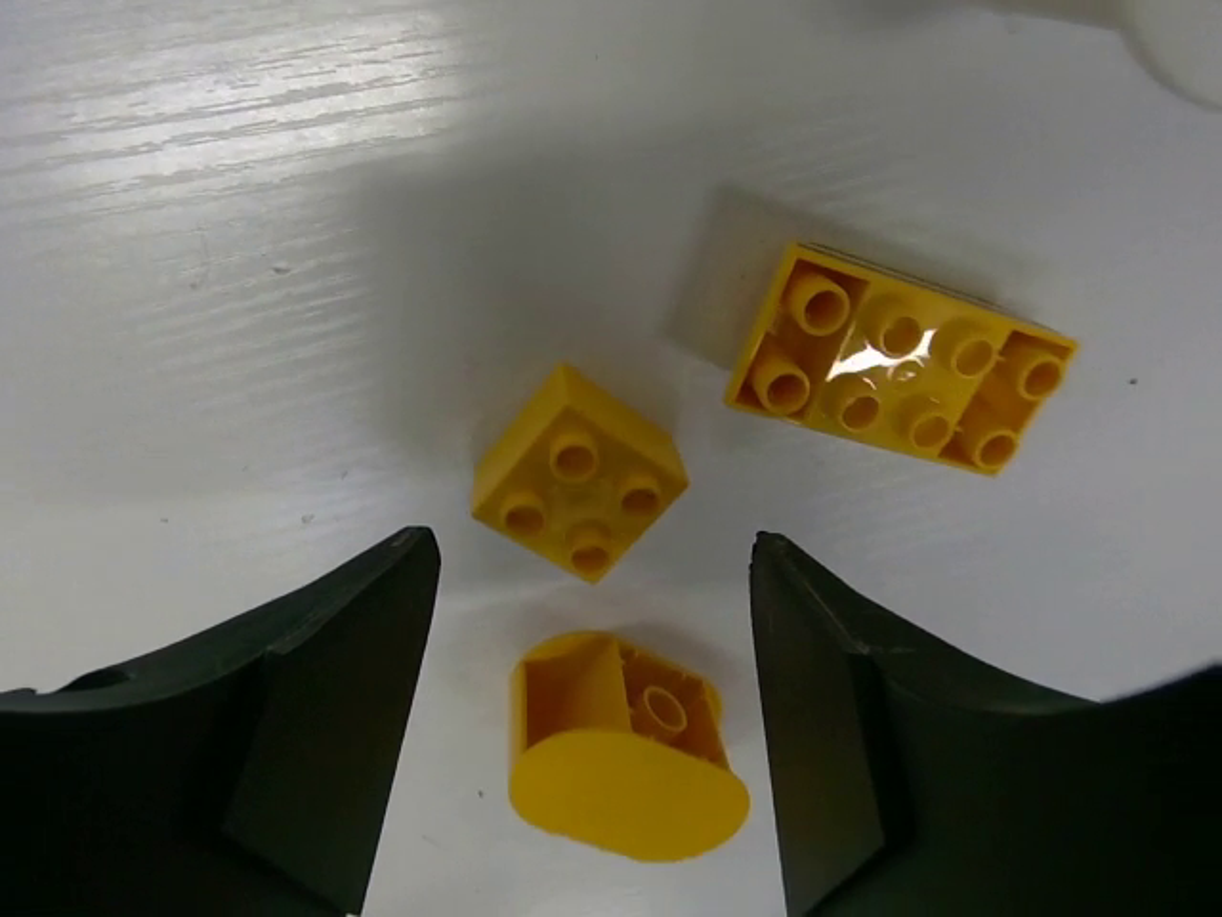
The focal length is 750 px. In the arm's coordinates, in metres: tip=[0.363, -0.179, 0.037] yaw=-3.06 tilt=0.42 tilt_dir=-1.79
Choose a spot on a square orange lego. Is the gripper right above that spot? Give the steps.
Square orange lego: at (583, 472)
Spot straight below the gripper: (580, 546)
Error right in the image: about 0.000 m
Error up in the image: about 0.016 m
Image right, in the arm's axes = (cos(yaw), sin(yaw)) = (cos(-3.06), sin(-3.06)) = (-0.997, -0.082)
Image up, in the arm's axes = (-sin(yaw), cos(yaw)) = (0.082, -0.997)
Move = error right * image right + error up * image up = 0.000 * (-0.997, -0.082) + 0.016 * (0.082, -0.997) = (0.001, -0.016) m
New position = tip + move = (0.363, -0.179) + (0.001, -0.016) = (0.364, -0.195) m
Length of the move = sqrt(0.001^2 + (-0.016)^2) = 0.016 m
Lined up (within 0.02 m)? 0.016 < 0.02, so yes
